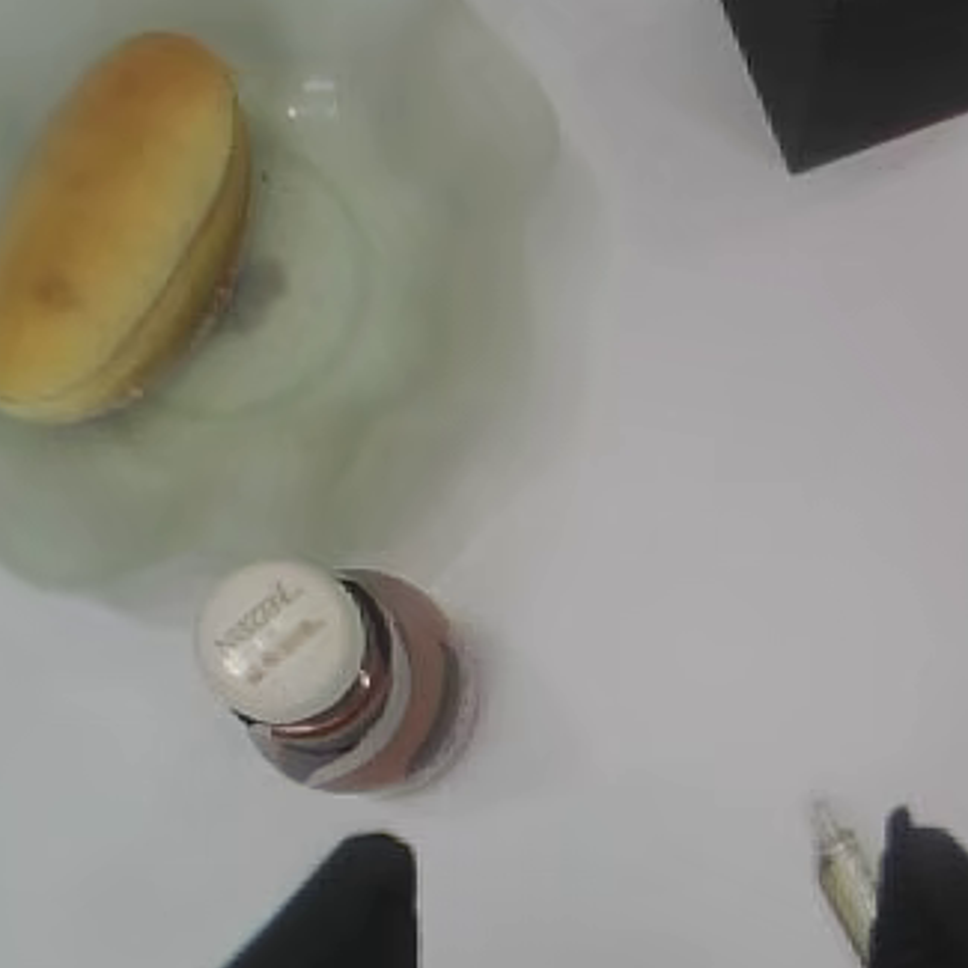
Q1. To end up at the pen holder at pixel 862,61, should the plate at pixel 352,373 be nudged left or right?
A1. right

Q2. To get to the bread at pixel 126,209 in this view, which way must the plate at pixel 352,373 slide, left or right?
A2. left

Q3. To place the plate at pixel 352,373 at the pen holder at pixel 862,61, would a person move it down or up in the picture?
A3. up

